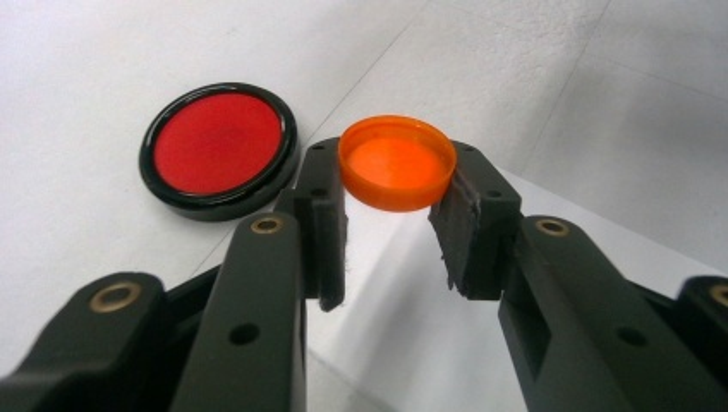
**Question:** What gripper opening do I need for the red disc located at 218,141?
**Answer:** around 5.6 centimeters

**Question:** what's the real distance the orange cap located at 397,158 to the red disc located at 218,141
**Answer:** around 10.8 centimeters

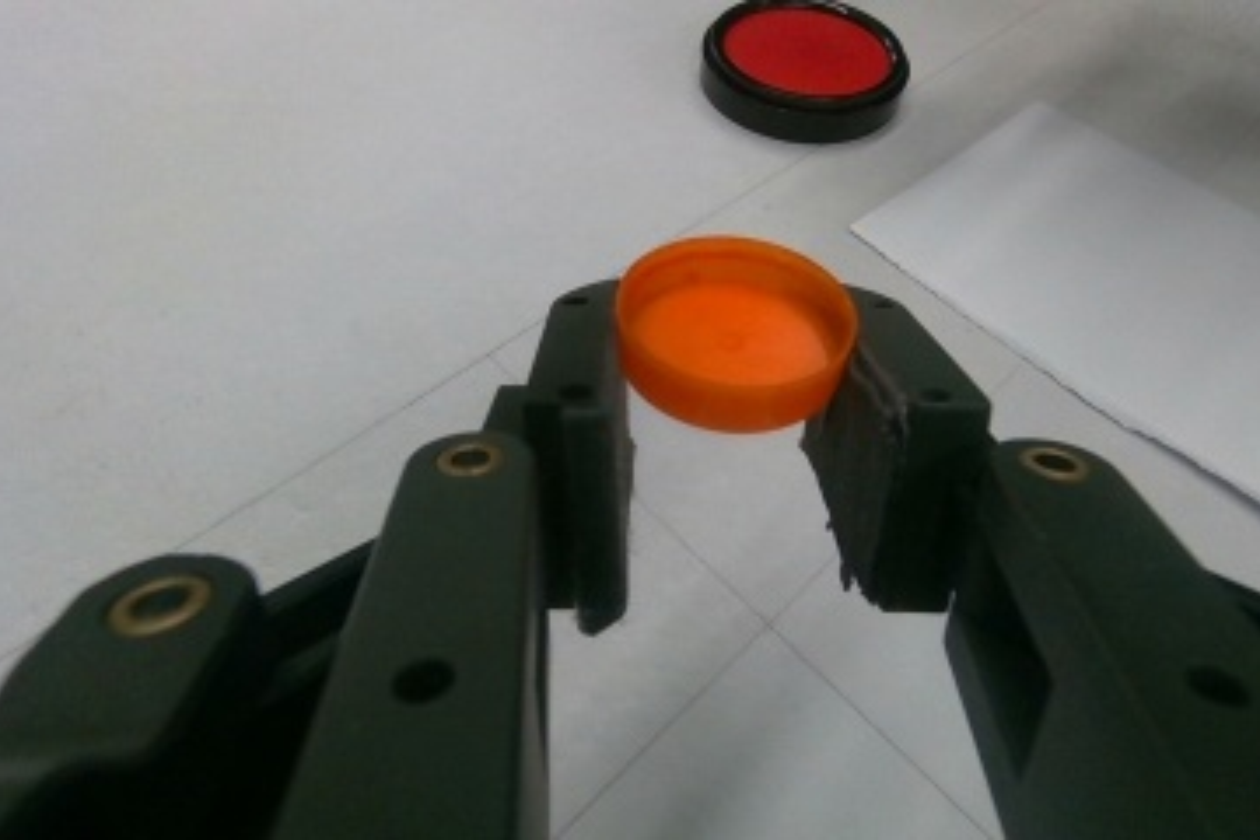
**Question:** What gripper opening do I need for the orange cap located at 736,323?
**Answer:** around 3.1 centimeters

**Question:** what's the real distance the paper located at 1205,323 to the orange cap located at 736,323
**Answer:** around 17.2 centimeters

